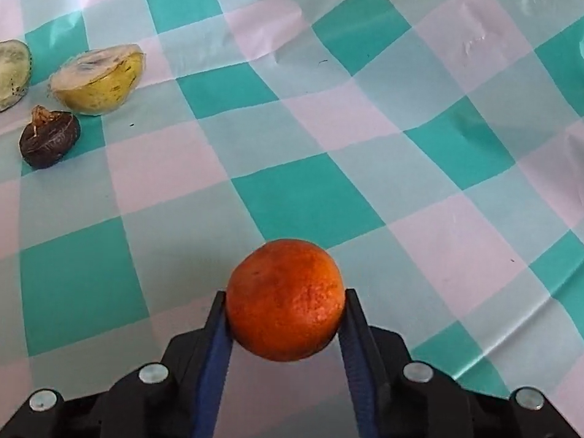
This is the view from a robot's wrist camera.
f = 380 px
### If a level laser beam moves downward across the image from its top, which of the dark fruit @ (52, 134) or the orange @ (284, 300) does it cross first?
the dark fruit

### Scanning this photo from bottom to top, which do you reach first, the dark fruit @ (52, 134) or the orange @ (284, 300)?
the orange

### If the orange @ (284, 300) were moved to the other side of the dark fruit @ (52, 134), which way would it travel in the picture, left or right?
left

### From the camera's view, which way should the dark fruit @ (52, 134) be slid if it is meant to get closer to the orange @ (284, 300) sideways: right or left?
right

### If the camera had to dodge the teal-and-white checked plastic cloth @ (441, 84), which way should it dodge, left or right?
left

### In a depth map coloured red for near and blue for far, would the dark fruit @ (52, 134) be bluer than the orange @ (284, 300)?
yes

